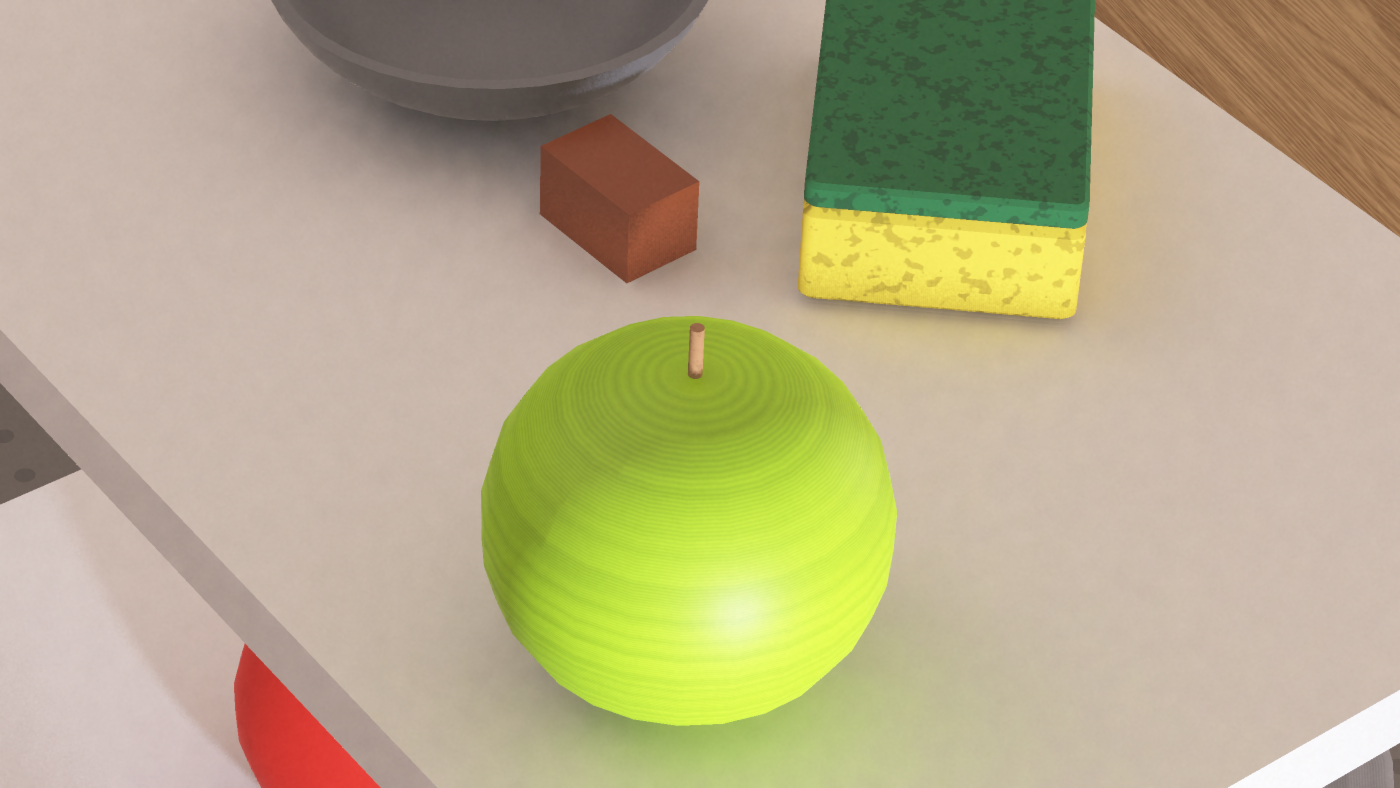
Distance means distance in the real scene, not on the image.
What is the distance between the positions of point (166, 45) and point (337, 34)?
38mm

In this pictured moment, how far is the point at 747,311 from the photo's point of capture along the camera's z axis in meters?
0.792

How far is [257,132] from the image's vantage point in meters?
0.831

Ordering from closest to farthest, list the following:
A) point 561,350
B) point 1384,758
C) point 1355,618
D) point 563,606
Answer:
point 563,606 < point 1355,618 < point 561,350 < point 1384,758

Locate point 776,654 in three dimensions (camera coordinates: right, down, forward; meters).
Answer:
(0.013, 0.044, 0.671)

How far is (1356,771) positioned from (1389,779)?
0.015m

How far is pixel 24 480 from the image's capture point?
173.6cm

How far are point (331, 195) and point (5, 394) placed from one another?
99.2 centimetres

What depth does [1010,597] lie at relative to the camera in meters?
0.732

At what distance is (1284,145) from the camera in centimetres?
318.2

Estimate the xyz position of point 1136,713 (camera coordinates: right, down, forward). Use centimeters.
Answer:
(7.8, 5.7, 71.0)

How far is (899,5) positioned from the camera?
0.823m

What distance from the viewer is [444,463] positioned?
754 mm

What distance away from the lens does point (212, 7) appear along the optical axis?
86.5 centimetres

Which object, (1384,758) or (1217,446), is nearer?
(1217,446)

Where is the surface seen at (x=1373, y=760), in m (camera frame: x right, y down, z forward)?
(0.271, 0.148, 1.609)

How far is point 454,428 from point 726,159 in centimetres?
10.2

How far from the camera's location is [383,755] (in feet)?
2.311

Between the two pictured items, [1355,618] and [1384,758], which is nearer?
[1355,618]

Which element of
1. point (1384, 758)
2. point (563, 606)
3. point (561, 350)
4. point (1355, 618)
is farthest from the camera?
point (1384, 758)

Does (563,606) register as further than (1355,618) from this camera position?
No

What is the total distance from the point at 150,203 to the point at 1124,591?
0.218 meters

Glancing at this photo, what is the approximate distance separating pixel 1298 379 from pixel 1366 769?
2.794 feet
